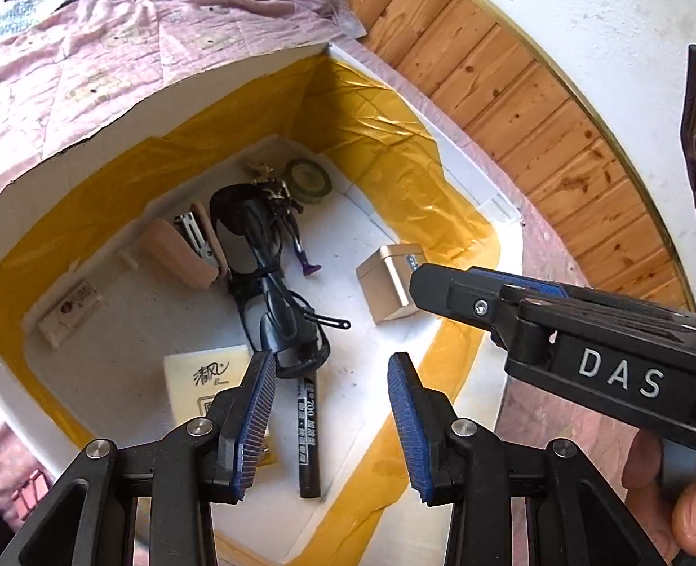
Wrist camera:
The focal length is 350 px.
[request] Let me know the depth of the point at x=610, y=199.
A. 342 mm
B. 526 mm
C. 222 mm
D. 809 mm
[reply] B. 526 mm
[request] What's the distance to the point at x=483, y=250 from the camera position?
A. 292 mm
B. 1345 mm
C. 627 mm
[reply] A. 292 mm
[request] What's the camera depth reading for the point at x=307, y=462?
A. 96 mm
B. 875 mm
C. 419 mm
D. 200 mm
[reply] D. 200 mm
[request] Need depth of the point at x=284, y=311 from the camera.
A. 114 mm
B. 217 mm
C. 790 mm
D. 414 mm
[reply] B. 217 mm
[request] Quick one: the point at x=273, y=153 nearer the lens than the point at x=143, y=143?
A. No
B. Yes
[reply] A. No
